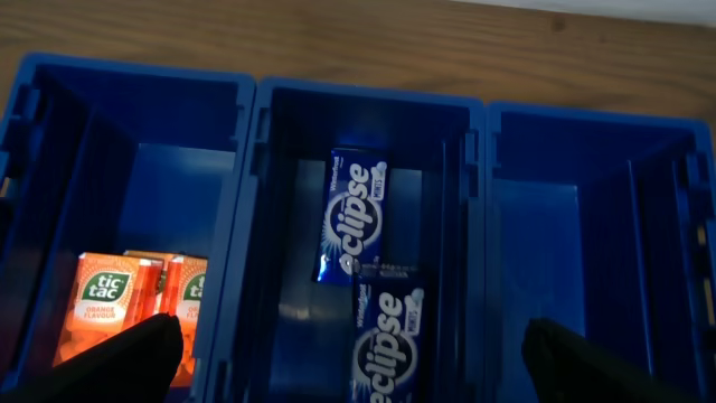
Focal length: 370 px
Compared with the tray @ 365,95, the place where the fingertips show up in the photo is lower.
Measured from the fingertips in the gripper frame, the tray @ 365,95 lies 2 mm to the right, 40 mm up and 91 mm forward.
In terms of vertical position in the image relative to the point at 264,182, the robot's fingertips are further down.
